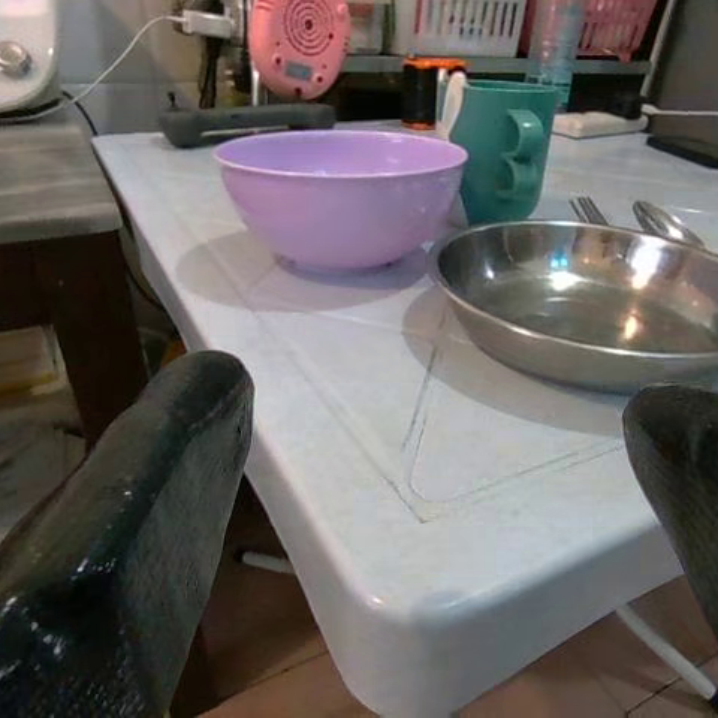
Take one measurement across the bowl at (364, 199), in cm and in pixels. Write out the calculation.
Physical size ≈ 11.9 cm
Endpoints: (231, 199), (453, 199)
Size in pixels = 453 − 231 = 222 px
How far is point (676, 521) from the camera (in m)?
0.087
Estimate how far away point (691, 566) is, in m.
0.083
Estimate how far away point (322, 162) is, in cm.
40.1
